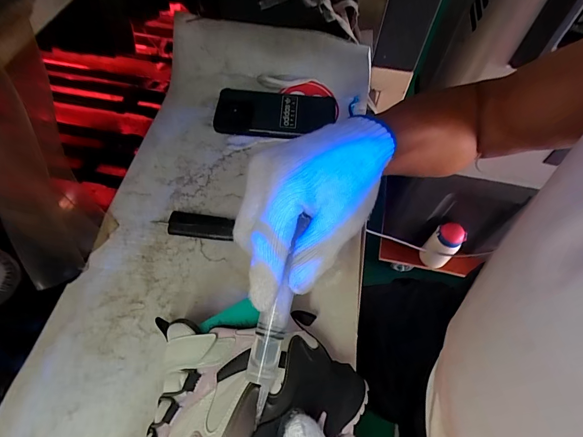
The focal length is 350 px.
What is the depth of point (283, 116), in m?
0.486
